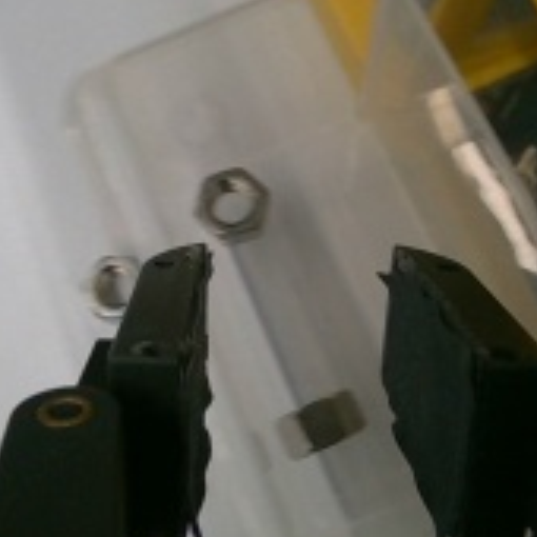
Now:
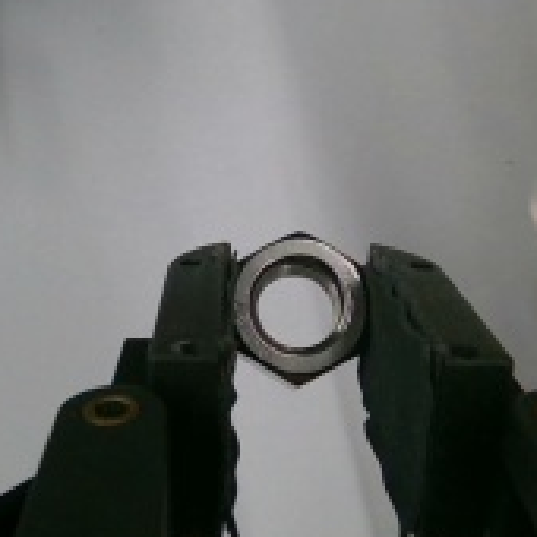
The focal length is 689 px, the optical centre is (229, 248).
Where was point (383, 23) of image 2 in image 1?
[74, 7]
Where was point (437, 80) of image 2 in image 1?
[123, 51]
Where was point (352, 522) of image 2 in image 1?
hidden
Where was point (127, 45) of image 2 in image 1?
out of view
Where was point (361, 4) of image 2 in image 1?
out of view
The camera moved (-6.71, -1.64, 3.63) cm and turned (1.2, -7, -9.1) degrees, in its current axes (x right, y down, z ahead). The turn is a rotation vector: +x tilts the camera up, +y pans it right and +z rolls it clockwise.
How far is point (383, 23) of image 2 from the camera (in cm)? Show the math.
Match in image 1: (74, 7)
Lens distortion: small
Corrected for the turn = (74, 7) rotated by (-1.2, 7, 9.1) degrees = (199, 12)
Shift in x = 199 - 383 = -184 px
Pixels from centre = 199 - 229 = -30 px
Depth = (focal length * move right - pixels from centre * move ahead) / shift = (689 * (-6.71) - (-30) * 3.63) / (-184) = (-4623.19 - (-108.9)) / (-184) = -4514.29 / (-184) = 24.5 cm
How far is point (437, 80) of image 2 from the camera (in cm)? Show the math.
Match in image 1: (123, 51)
Lens distortion: small
Corrected for the turn = (123, 51) rotated by (-1.2, 7, 9.1) degrees = (239, 61)
Shift in x = 239 - 437 = -198 px
Pixels from centre = 239 - 229 = 10 px
Depth = (focal length * move right - pixels from centre * move ahead) / shift = (689 * (-6.71) - 10 * 3.63) / (-198) = (-4623.19 - 36.3) / (-198) = -4659.49 / (-198) = 23.5 cm
